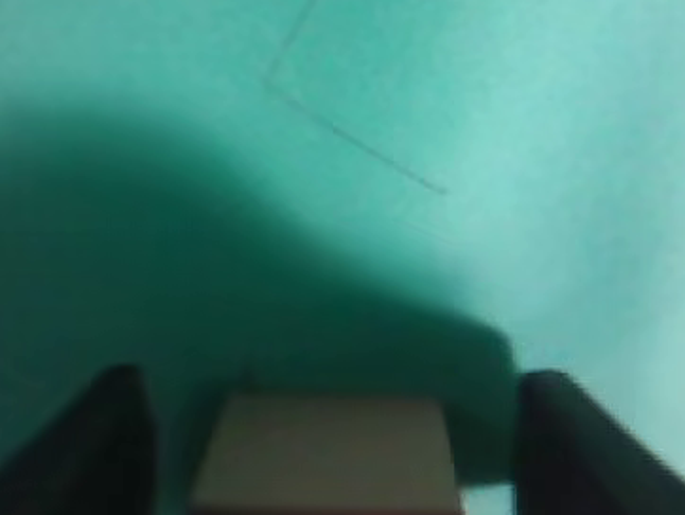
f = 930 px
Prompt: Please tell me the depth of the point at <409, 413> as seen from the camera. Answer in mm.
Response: 122 millimetres

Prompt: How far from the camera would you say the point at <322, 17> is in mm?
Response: 118 millimetres

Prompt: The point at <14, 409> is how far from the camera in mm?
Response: 133 millimetres

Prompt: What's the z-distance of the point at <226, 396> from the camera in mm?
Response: 131 millimetres

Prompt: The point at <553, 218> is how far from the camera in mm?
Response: 124 millimetres

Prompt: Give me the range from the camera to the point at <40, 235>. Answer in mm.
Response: 127 millimetres

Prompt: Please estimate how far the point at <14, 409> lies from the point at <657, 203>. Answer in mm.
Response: 92 millimetres

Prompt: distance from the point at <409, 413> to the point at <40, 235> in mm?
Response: 55 millimetres

